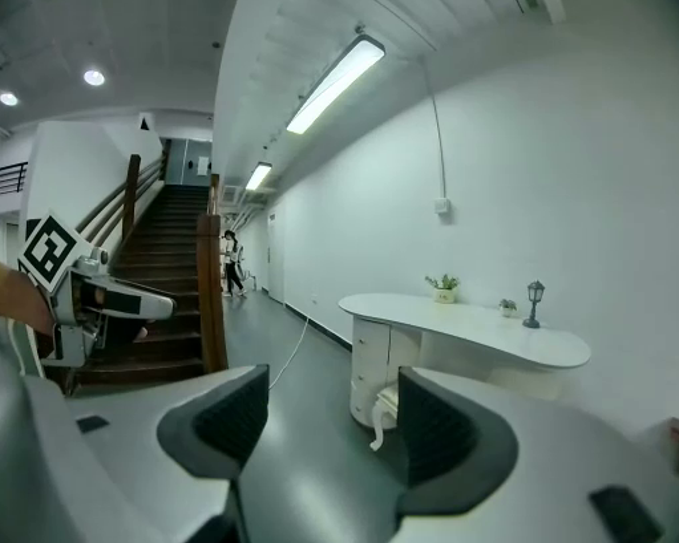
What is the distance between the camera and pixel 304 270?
2.938 m

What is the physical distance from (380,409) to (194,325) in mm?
2020

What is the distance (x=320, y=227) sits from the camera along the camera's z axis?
8.299 feet

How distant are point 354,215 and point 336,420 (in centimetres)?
174.5

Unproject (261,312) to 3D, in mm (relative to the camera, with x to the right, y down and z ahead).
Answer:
(-1417, 754, 3433)

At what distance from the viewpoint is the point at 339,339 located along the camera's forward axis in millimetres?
2227

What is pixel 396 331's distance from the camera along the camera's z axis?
95.8cm

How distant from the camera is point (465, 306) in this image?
1.055 metres

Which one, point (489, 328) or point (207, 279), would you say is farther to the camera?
point (207, 279)

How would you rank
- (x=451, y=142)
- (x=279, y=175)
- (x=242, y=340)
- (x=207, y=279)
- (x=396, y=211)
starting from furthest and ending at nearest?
(x=279, y=175), (x=242, y=340), (x=396, y=211), (x=207, y=279), (x=451, y=142)

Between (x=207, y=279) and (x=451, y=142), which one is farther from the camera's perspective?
(x=207, y=279)

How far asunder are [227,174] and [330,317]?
3361mm

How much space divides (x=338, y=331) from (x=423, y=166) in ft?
6.042

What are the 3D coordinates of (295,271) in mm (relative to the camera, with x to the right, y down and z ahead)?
(-727, 1, 3267)

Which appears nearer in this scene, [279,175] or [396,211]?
[396,211]

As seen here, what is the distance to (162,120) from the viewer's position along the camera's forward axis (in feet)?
11.757

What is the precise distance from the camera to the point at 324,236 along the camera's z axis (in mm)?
2448

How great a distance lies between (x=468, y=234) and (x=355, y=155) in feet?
4.609

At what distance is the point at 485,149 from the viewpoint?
0.922 m

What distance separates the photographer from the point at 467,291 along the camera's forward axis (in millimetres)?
1096

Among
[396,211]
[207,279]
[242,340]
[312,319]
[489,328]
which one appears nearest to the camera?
[489,328]

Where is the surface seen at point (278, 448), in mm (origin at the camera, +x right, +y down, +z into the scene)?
(-321, 976, 861)

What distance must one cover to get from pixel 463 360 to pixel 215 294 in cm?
171.8
